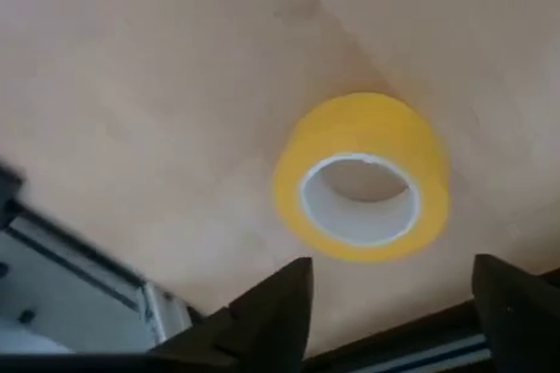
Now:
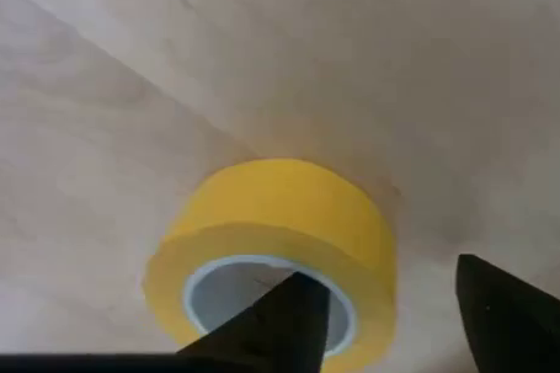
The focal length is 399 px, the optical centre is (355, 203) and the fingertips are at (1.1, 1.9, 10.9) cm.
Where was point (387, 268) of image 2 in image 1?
[444, 169]
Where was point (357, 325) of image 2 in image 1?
[420, 210]
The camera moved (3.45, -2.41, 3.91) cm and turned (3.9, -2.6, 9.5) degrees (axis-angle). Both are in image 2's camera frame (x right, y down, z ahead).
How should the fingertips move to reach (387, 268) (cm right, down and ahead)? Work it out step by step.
Match in image 1: (444, 169)
Lens distortion: small
With the camera's turn undone = (444, 169) rotated by (-3.9, 2.6, -9.5) degrees = (458, 180)
Disparity in y = 180 - 268 = -88 px
Pixels from centre = 180 - 203 = -23 px
Depth = (focal length * move down - pixels from centre * move ahead) / disparity = (399 * (-2.41) - (-23) * 3.91) / (-88) = (-961.59 - (-89.93)) / (-88) = -871.66 / (-88) = 9.9 cm
Right of the camera = (x - centre x) * depth / focal length = (387 - 355) * 9.9 / 399 = 0.8 cm
Down from the camera = (y - centre y) * depth / focal length = (268 - 203) * 9.9 / 399 = 1.6 cm
From the fingertips = (right, down, depth) - fingertips = (0.8, 1.6, 9.9) - (1.1, 1.9, 10.9) = (-0.3, -0.3, -1.0) cm
Would closing now pinch that exact spot? yes
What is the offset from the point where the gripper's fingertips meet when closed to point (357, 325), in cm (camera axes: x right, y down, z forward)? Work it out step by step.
Match in image 1: (420, 210)
Lens distortion: small
With the camera's turn undone = (420, 210) rotated by (-3.9, 2.6, -9.5) degrees = (441, 225)
Disparity in y = 225 - 325 = -100 px
Pixels from centre = 225 - 203 = 22 px
Depth = (focal length * move down - pixels from centre * move ahead) / disparity = (399 * (-2.41) - 22 * 3.91) / (-100) = (-961.59 - 86.02) / (-100) = -1047.61 / (-100) = 10.5 cm
Right of the camera = (x - centre x) * depth / focal length = (357 - 355) * 10.5 / 399 = 0.1 cm
Down from the camera = (y - centre y) * depth / focal length = (325 - 203) * 10.5 / 399 = 3.2 cm
From the fingertips = (right, down, depth) - fingertips = (0.1, 3.2, 10.5) - (1.1, 1.9, 10.9) = (-1.0, 1.3, -0.4) cm
Would closing now pinch that exact spot? maybe
